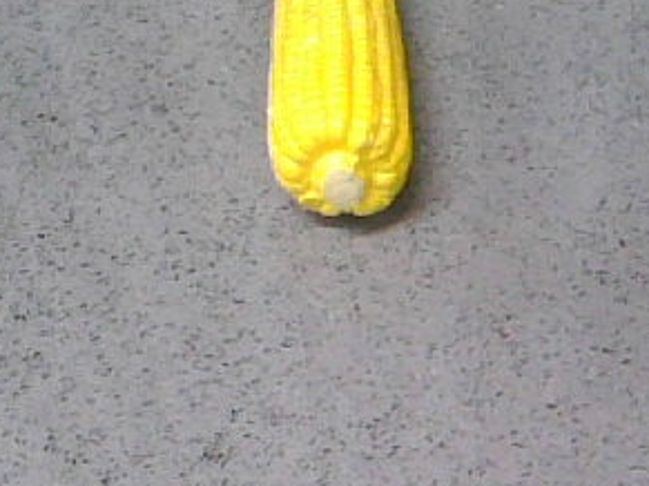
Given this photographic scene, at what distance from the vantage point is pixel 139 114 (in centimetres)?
44.2

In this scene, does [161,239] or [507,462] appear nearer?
[507,462]

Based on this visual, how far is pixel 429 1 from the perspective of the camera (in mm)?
485

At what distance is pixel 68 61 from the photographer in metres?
0.468

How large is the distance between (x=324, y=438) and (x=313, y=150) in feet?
0.313

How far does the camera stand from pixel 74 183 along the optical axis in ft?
1.368

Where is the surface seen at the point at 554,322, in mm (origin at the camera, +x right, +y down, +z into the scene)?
(76, 26, 357)

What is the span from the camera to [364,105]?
371 mm

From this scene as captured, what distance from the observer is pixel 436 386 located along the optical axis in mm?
342

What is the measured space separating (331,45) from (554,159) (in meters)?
0.094

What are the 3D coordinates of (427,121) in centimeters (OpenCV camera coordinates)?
(4.0, -4.7, 43.0)

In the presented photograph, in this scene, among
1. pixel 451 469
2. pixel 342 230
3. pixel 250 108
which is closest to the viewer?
pixel 451 469

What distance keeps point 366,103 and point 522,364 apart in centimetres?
10.1

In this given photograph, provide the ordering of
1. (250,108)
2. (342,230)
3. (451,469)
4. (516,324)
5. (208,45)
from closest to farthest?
(451,469), (516,324), (342,230), (250,108), (208,45)

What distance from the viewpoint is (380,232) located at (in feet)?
1.281

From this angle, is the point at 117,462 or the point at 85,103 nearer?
the point at 117,462

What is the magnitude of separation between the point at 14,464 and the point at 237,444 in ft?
0.215

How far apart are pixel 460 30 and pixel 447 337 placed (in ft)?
0.545

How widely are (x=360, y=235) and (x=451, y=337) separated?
0.056 meters

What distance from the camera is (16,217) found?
0.406 metres

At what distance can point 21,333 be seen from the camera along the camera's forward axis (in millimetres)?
368

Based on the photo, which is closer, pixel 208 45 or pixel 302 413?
pixel 302 413

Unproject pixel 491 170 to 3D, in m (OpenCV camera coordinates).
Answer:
(0.062, -0.027, 0.409)
